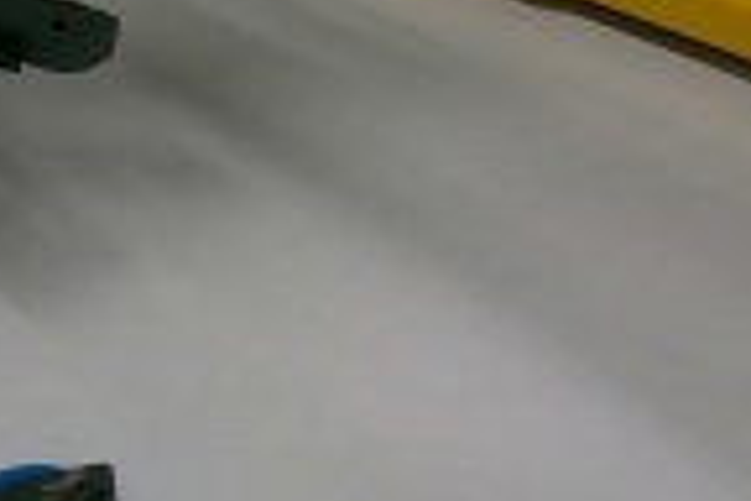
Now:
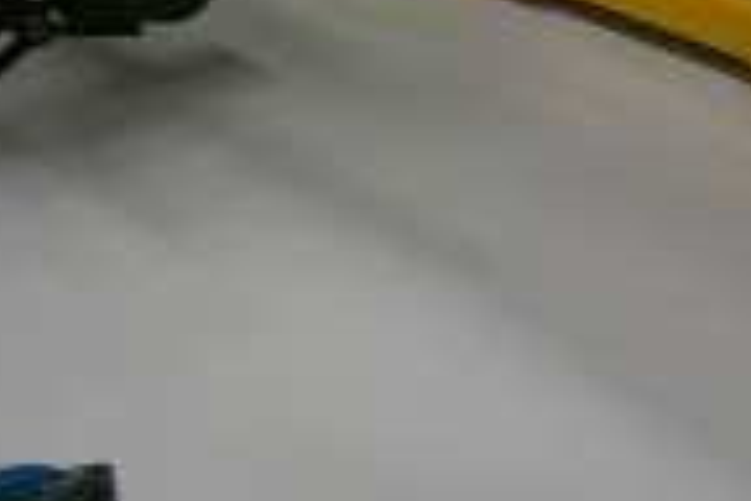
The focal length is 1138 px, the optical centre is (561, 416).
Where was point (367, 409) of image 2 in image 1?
[374, 410]
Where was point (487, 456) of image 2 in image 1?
[494, 458]
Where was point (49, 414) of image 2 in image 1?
[54, 413]
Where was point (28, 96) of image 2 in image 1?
[39, 99]
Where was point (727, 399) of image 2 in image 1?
[736, 403]
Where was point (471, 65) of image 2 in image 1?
[481, 66]
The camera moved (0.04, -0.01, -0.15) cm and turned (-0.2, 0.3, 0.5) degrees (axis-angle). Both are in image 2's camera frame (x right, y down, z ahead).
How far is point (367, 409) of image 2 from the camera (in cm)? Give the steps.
In image 1: (374, 410)
Lens distortion: small
Corrected for the turn = (374, 410) rotated by (0.2, -0.3, -0.5) degrees = (368, 408)
Parallax in x = 368 − 367 = 1 px, too small to triangulate
Depth by eye ≈ 23.2 cm
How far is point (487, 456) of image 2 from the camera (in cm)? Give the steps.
In image 1: (494, 458)
Lens distortion: small
Corrected for the turn = (494, 458) rotated by (0.2, -0.3, -0.5) degrees = (488, 455)
Parallax in x = 488 − 487 = 1 px, too small to triangulate
Depth by eye ≈ 22.0 cm
